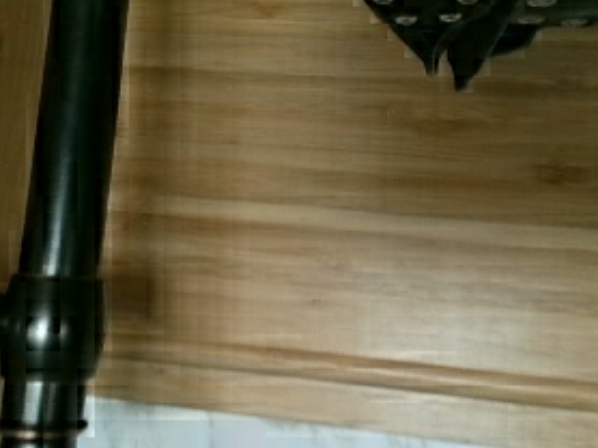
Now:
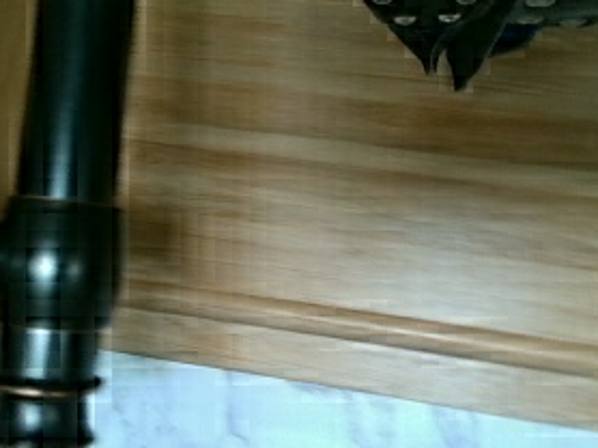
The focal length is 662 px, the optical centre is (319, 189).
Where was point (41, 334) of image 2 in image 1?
[37, 387]
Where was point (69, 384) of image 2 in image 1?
[57, 426]
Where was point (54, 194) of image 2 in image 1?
[48, 272]
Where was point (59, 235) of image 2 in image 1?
[52, 306]
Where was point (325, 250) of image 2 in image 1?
[287, 302]
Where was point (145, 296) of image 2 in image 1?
[132, 348]
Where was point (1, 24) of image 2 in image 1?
[5, 124]
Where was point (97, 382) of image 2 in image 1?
[83, 424]
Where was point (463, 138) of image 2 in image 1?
[399, 200]
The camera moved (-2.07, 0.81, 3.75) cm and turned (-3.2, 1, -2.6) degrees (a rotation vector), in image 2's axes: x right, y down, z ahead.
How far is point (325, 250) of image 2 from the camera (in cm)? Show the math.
Same point in image 1: (287, 302)
Lens distortion: small
Without the rotation = (287, 302) rotated by (3.2, -1, 2.6) degrees = (271, 263)
Parallax in x = 271 - 325 = -54 px
Pixels from centre = 271 - 319 = -48 px
Depth = (focal length * move right - pixels from centre * move ahead) / parallax = (662 * (-2.07) - (-48) * 3.75) / (-54) = (-1370.34 - (-180)) / (-54) = -1190.34 / (-54) = 22.0 cm
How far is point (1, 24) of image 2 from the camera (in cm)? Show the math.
Same point in image 1: (5, 124)
Lens distortion: small
Without the rotation = (5, 124) rotated by (3.2, -1, 2.6) degrees = (-8, 71)
Parallax in y = 71 - 24 = 47 px
Pixels from centre = 71 - 189 = -118 px
Depth = (focal length * move down - pixels from centre * move ahead) / parallax = (662 * 0.81 - (-118) * 3.75) / 47 = (536.22 - (-442.5)) / 47 = 978.72 / 47 = 20.8 cm
